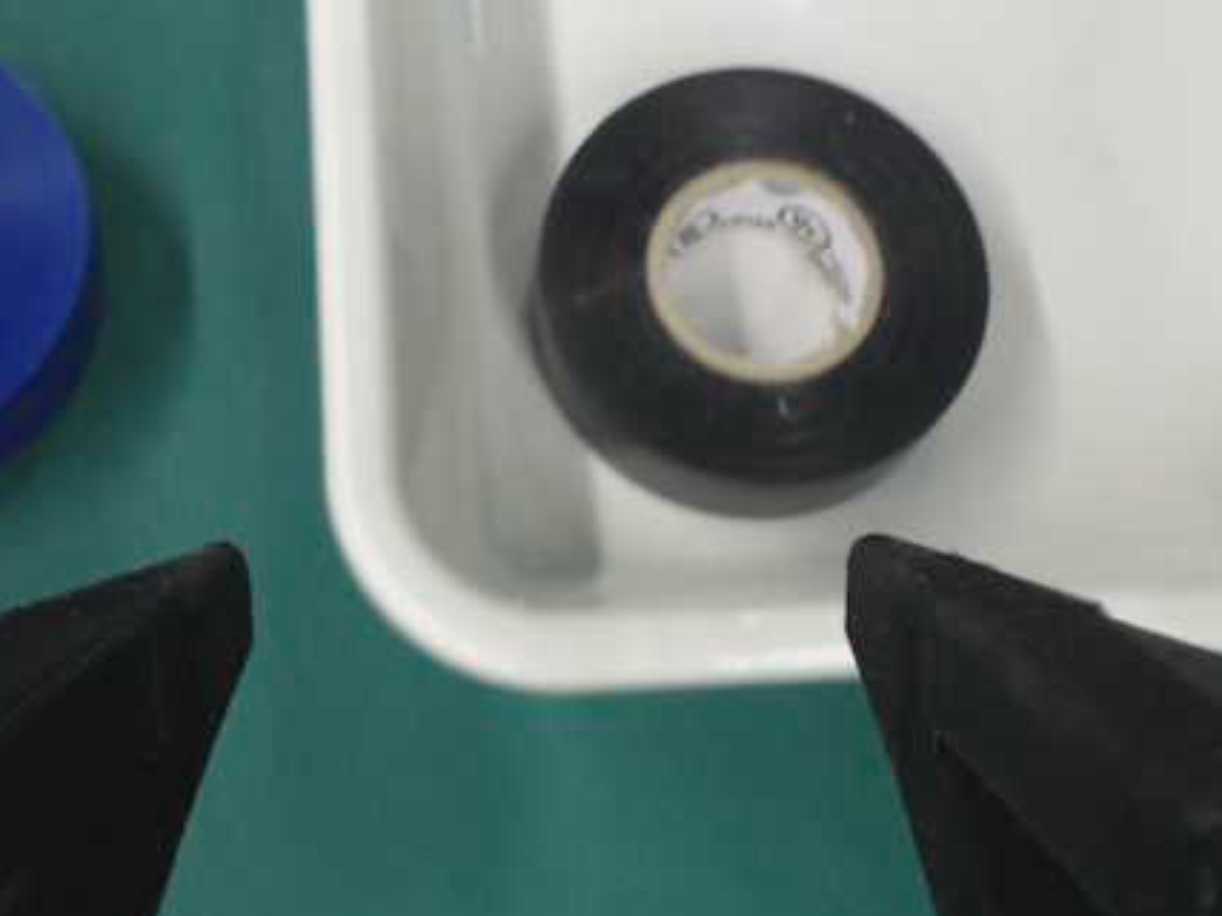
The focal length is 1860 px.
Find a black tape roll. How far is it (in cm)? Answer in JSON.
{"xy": [788, 158], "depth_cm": 29.3}
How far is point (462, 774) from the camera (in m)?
0.279
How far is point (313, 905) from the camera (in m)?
0.271
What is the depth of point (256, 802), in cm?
27.5
